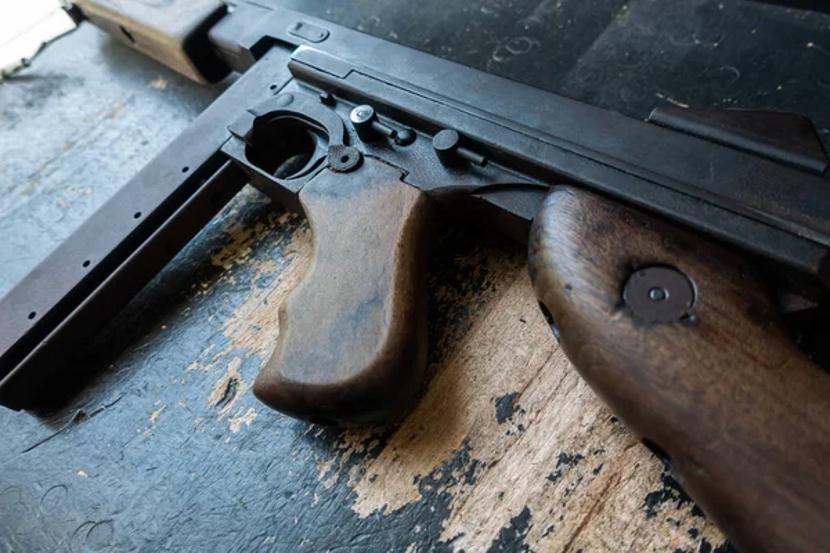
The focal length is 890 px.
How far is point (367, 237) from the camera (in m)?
0.355
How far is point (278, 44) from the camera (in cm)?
44.7
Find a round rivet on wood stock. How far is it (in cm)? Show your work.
Pixel: (659, 295)
Opposite edges: (623, 292), (693, 296)
Size in pixels = √((693 − 623)² + (296 − 292)²) = 70 px
Real size ≈ 2.4 cm
Distance from the camera = focal length × real size / size in pixels = 890 × 2.4 / 70 = 30.5 cm
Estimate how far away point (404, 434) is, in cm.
35.4
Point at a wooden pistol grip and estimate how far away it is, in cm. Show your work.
Pixel: (356, 303)
Opposite edges: (331, 422), (383, 165)
Size in pixels = √((383 − 331)² + (422 − 165)²) = 262 px
Real size ≈ 10.0 cm
Distance from the camera = focal length × real size / size in pixels = 890 × 10.0 / 262 = 34.0 cm
